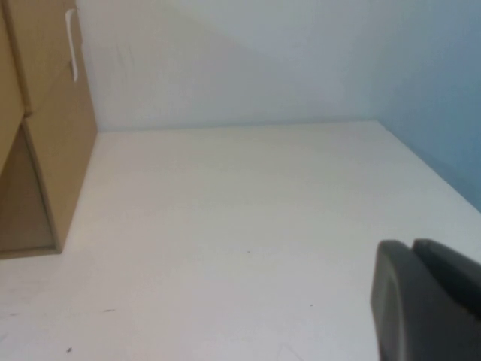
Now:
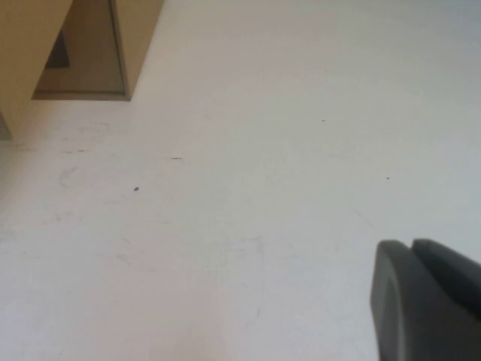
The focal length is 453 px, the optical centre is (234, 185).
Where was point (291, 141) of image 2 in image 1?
[218, 276]
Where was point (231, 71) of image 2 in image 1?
[159, 210]
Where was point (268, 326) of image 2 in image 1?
out of view
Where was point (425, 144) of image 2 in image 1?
[337, 264]
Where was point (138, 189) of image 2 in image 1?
[71, 350]
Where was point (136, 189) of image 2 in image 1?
[69, 350]
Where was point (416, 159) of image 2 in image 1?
[331, 280]
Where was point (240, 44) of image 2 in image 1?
[165, 183]
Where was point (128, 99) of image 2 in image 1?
[59, 252]
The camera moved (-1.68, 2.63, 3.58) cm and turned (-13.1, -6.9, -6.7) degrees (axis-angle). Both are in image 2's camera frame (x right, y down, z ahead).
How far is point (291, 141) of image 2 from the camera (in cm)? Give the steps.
Same point in image 1: (218, 276)
Lens distortion: small
Corrected for the turn = (218, 276) rotated by (13.1, 6.9, 6.7) degrees = (268, 172)
Shift in y = 172 - 141 = 31 px
Pixels from centre = 172 - 185 = -13 px
Depth = (focal length × move down - pixels from centre × move ahead) / shift = (453 × 2.63 - (-13) × 3.58) / 31 = (1191.39 - (-46.54)) / 31 = 1237.93 / 31 = 39.9 cm
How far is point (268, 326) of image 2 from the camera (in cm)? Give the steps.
Same point in image 1: out of view, so can't triangulate
Estimated depth ≈ 25.4 cm
